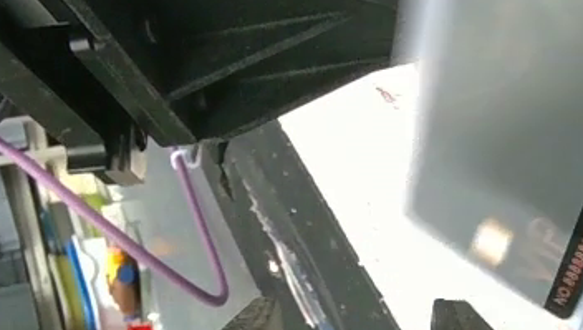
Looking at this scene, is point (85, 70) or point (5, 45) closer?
point (5, 45)

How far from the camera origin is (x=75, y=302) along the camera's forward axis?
90.60 inches

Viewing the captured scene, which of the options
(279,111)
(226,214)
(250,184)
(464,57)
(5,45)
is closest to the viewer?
(5,45)

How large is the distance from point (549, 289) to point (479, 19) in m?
0.07

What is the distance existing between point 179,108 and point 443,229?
7.8 centimetres

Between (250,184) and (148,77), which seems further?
(250,184)

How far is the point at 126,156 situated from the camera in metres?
0.18

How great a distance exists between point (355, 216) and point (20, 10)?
0.576ft

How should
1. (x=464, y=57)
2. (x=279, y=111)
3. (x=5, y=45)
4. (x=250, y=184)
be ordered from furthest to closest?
(x=250, y=184)
(x=279, y=111)
(x=464, y=57)
(x=5, y=45)

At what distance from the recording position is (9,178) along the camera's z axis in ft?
8.67

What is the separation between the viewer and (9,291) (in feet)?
7.28

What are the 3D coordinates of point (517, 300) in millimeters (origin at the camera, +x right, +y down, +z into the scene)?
(65, 39, 198)

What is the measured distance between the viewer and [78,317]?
2.27 m

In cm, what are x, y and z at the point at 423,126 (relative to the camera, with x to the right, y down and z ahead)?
(3.5, -1.0, 18.9)

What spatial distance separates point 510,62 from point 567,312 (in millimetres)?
62

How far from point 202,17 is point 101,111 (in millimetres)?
34

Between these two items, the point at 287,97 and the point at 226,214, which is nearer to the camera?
the point at 287,97

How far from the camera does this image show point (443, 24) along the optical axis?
0.560 ft

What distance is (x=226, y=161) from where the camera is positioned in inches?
17.79

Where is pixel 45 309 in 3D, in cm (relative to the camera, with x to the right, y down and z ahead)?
(-73.1, 43.8, 224.9)

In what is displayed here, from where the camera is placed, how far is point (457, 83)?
174 mm

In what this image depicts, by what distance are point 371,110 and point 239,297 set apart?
0.876 feet

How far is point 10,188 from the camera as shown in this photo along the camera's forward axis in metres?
2.62
